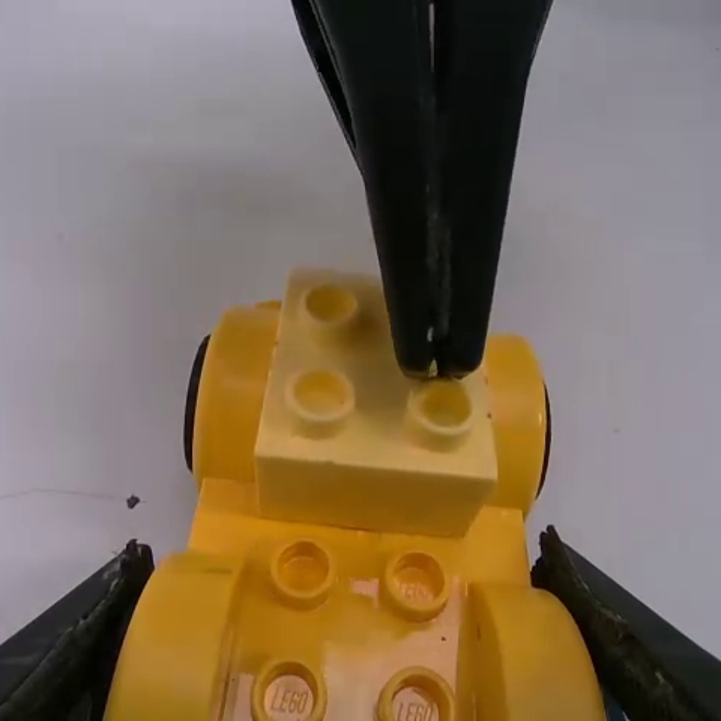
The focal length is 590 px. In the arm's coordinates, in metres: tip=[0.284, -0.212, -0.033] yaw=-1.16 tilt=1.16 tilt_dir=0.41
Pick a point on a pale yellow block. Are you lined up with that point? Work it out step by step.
Pale yellow block: pixel (374, 487)
Going straight down, the gripper lands at: (334, 579)
Gap right in the picture: about 0.005 m
Gap up in the picture: about 0.004 m
Picture right, in the arm's axes = (cos(yaw), sin(yaw)) = (cos(-1.16), sin(-1.16)) = (0.399, -0.917)
Picture up, in the arm's axes = (-sin(yaw), cos(yaw)) = (0.917, 0.399)
Move = gap right * picture right + gap up * picture up = 0.005 * (0.399, -0.917) + 0.004 * (0.917, 0.399) = (0.006, -0.003) m
Target = tip + move = (0.284, -0.212) + (0.006, -0.003) = (0.290, -0.215) m
Distance to move = sqrt(0.006^2 + (-0.003)^2) = 0.007 m
Lined up (within 0.02 m)? 0.007 < 0.02, so yes
